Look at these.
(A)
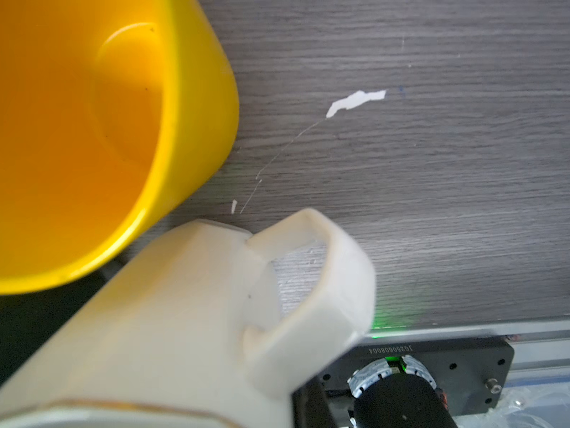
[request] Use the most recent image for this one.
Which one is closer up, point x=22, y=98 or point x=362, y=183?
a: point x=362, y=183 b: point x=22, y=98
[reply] b
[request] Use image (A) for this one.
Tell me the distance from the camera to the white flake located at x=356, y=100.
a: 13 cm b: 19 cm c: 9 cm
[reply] a
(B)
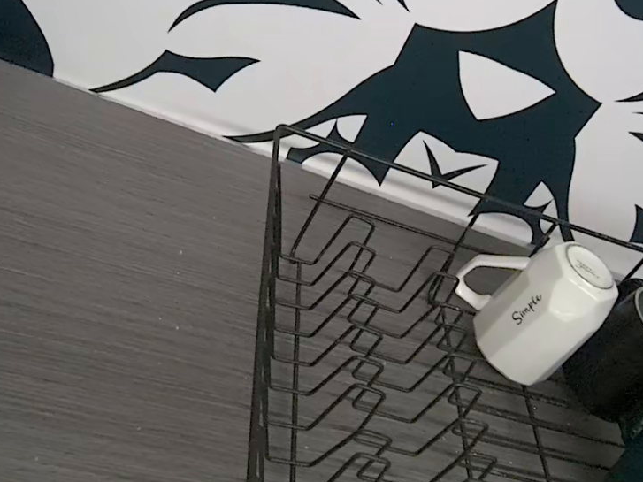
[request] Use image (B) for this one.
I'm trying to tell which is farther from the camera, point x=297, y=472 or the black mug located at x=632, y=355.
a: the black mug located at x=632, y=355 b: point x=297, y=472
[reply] a
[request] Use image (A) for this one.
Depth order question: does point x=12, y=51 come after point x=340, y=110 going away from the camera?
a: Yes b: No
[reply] b
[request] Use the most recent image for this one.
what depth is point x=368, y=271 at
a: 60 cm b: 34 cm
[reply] a
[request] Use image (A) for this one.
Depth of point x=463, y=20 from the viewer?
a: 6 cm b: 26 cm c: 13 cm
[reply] c
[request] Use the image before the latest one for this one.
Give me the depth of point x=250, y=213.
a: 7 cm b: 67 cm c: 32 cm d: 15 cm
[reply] d
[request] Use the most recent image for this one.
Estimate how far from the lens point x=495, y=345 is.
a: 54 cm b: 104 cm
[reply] a
